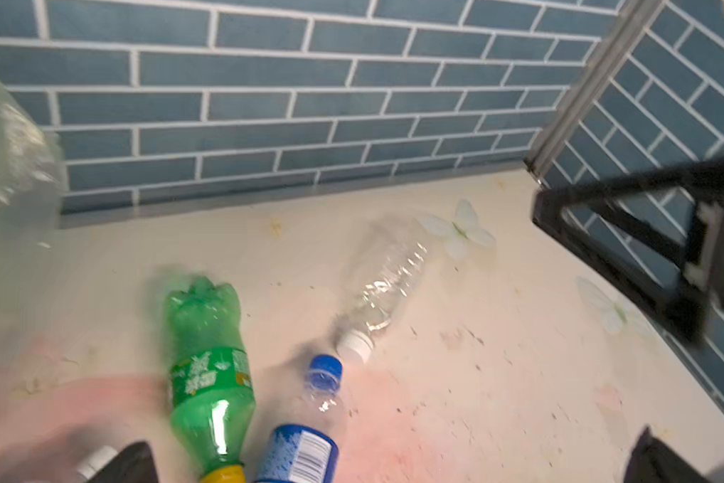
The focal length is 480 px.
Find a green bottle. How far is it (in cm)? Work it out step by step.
Pixel: (210, 376)
Edges: (172, 395), (252, 390)
Size in pixels = √((252 − 172)² + (395 − 390)²) = 80 px
True size ≈ 5.7 cm
Depth = focal length × true size / size in pixels = 480 × 5.7 / 80 = 34.2 cm
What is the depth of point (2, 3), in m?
0.347
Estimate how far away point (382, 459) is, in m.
0.423
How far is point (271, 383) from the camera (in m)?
0.435
